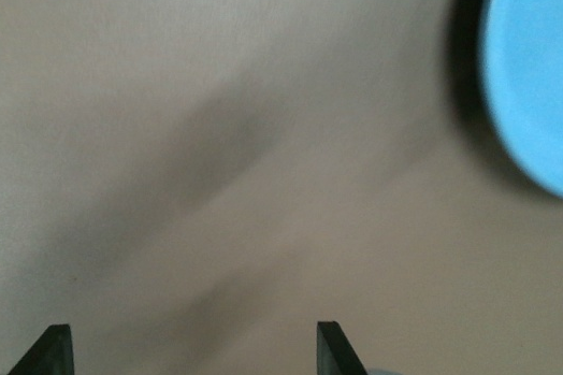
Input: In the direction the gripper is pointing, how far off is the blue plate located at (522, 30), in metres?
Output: about 0.067 m
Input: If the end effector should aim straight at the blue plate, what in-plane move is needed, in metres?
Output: right 0.170 m; up 0.130 m
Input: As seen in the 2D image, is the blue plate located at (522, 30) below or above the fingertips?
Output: above
